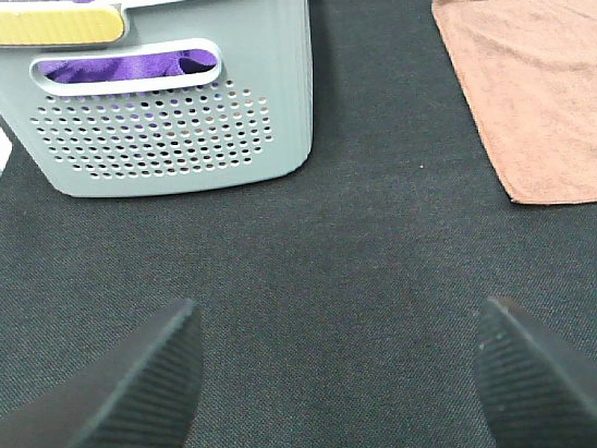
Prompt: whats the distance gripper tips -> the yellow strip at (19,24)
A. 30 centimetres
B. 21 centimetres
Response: A. 30 centimetres

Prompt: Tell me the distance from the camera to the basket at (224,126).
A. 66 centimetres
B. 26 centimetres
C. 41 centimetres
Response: C. 41 centimetres

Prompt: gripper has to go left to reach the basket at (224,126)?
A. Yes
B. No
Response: A. Yes

